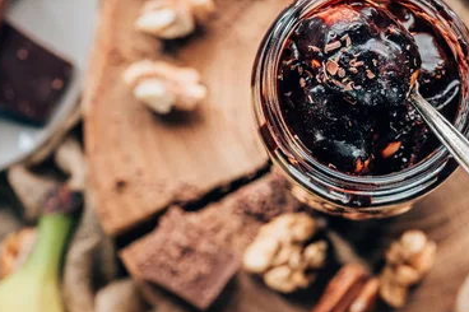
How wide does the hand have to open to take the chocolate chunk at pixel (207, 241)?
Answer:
roughly 3.7 cm
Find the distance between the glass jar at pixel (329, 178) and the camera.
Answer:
roughly 38.8 cm
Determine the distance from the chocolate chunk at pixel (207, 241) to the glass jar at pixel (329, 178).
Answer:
roughly 9.9 cm
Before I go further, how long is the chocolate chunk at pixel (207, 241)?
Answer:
roughly 6.9 cm
